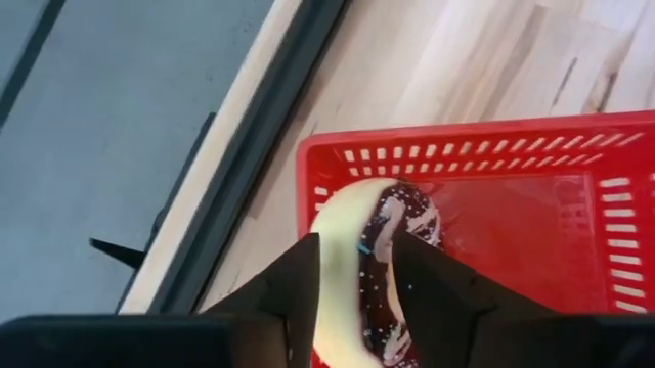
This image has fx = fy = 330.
1. Please give distance of the spot at pixel 105,225 from the spot at pixel 401,244. In cm, please. Number only.
134.7
2. Give me the difference in range between the spot at pixel 124,100 and the spot at pixel 401,244, the first being farther. In cm, please. Number only.
110.4
3. Estimate how far the spot at pixel 203,242 lies from the spot at pixel 124,100 in the physical scene. In cm, please. Number only.
126.7
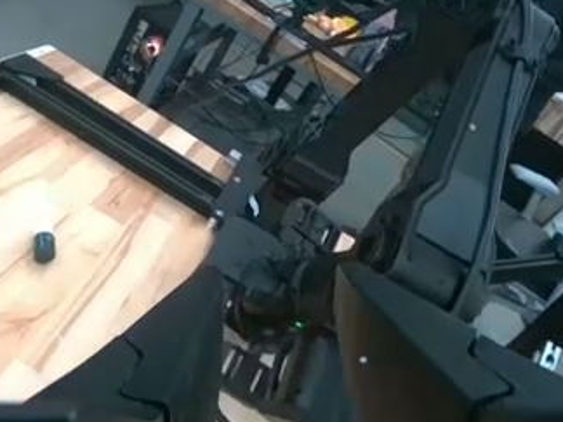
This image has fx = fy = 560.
4. Please give distance of the spot at pixel 120,285 from the spot at pixel 113,388. In cm, please. Number only.
48.5
5. Give me the difference in range between the spot at pixel 82,26 and the spot at pixel 355,360, the first being farther. In cm, please. Number only.
323.2
6. Estimate how far the spot at pixel 42,87 lies from the spot at pixel 544,257 in the physical scene. In cm, please. Number only.
64.8
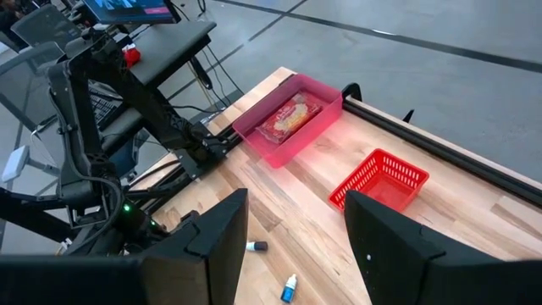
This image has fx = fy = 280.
7. Please give distance of the spot at pixel 469,97 from the spot at pixel 162,187. In cm, please. Number only.
181.2
8. Give me the difference in range between the spot at pixel 469,97 and the spot at pixel 212,239, the first being farther. In cm, please. Number only.
159.0
9. Estimate how far the spot at pixel 74,97 lies from the spot at pixel 109,273 in the physical scene. In cm, please. Number only.
48.9
